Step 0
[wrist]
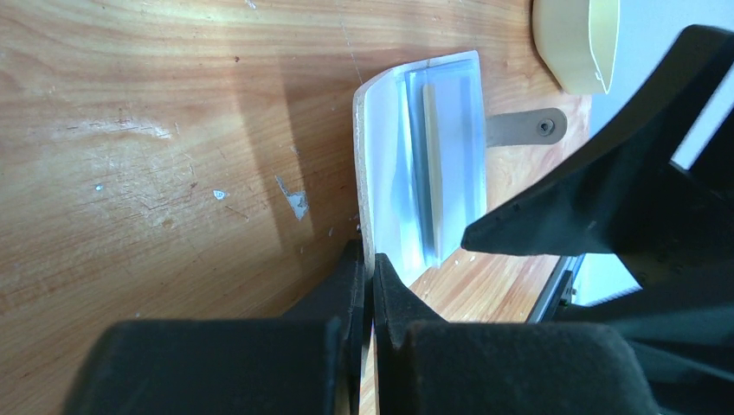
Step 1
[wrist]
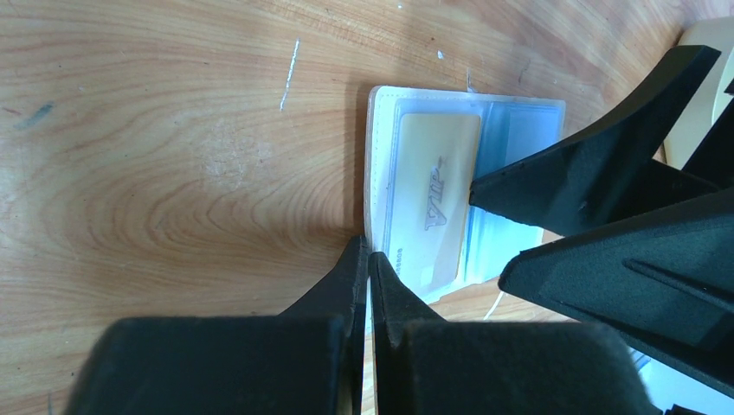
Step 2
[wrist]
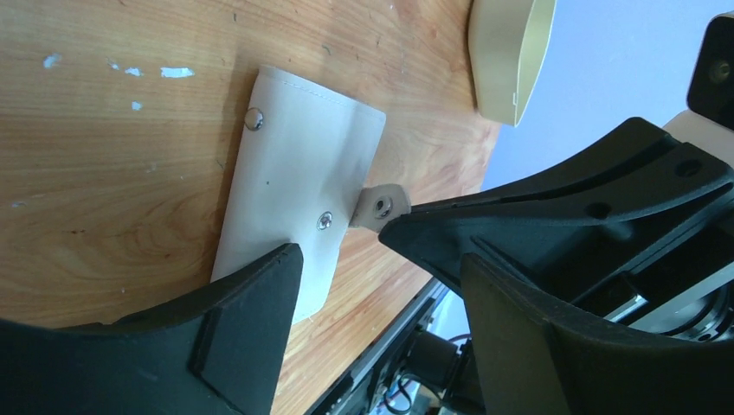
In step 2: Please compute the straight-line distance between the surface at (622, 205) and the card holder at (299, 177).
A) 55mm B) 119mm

B

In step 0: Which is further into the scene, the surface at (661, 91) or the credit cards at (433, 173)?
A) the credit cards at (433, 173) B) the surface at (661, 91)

A

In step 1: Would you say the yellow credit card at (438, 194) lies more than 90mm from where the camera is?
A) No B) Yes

B

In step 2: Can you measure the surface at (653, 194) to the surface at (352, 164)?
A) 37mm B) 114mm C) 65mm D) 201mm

B

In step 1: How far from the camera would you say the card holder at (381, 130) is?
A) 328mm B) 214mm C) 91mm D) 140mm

D

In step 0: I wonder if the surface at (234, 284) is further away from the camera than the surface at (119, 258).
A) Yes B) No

A

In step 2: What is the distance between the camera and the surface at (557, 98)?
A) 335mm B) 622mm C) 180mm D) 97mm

B

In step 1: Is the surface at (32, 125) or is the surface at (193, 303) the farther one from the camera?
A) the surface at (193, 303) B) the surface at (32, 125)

A

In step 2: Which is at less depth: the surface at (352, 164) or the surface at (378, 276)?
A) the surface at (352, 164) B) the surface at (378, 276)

A

